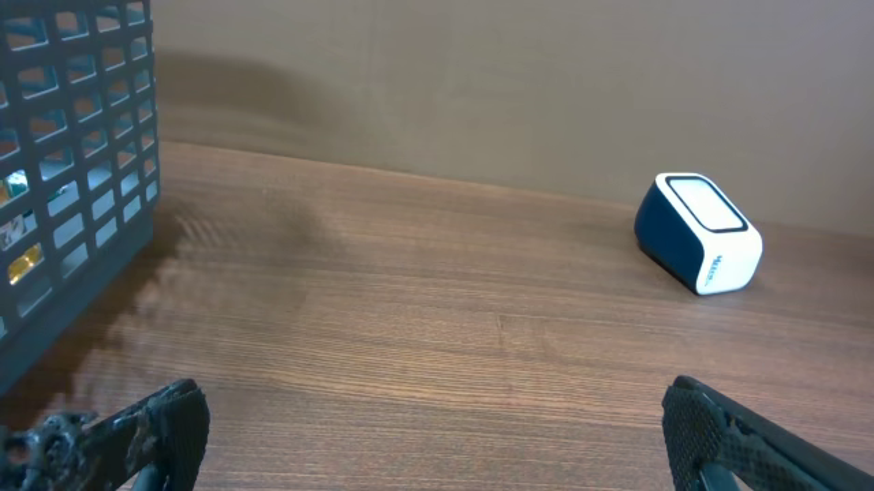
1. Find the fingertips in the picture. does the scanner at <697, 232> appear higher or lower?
higher
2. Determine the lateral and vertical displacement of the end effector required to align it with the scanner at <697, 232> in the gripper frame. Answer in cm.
right by 26.3 centimeters, down by 11.1 centimeters
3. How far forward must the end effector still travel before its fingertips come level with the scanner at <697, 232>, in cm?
33.8 centimeters
